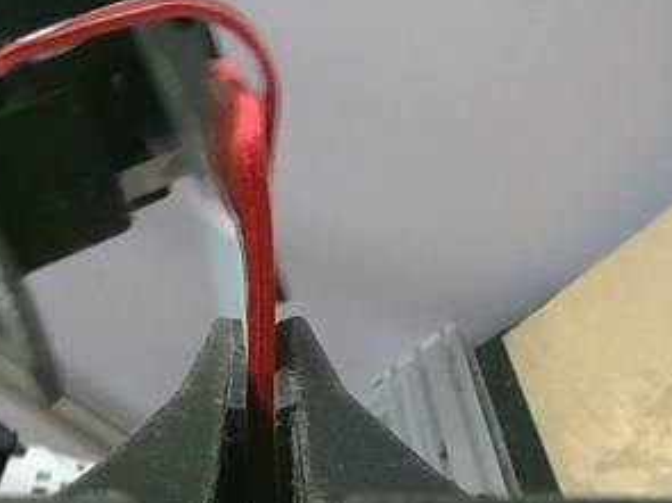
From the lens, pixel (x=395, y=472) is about 84 millimetres away.
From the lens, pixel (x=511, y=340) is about 763 millimetres away.
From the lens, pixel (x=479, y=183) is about 742 millimetres away.
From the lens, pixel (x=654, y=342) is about 644 millimetres away.
